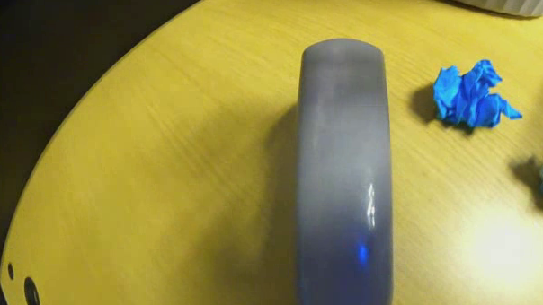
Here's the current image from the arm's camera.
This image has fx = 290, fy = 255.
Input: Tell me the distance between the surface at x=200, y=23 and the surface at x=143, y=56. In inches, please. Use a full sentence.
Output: The actual distance between the surface at x=200, y=23 and the surface at x=143, y=56 is close to 2.7 inches.
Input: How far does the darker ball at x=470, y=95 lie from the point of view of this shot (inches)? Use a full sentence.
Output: Relative to the camera, the darker ball at x=470, y=95 sits at a depth of 5.6 inches.
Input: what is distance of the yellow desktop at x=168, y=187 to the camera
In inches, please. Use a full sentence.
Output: The yellow desktop at x=168, y=187 has a depth from the camera of 7.6 inches.
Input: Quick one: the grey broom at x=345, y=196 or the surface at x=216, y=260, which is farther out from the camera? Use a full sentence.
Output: Between the surface at x=216, y=260 and the grey broom at x=345, y=196, the more distant from the lens is the surface at x=216, y=260.
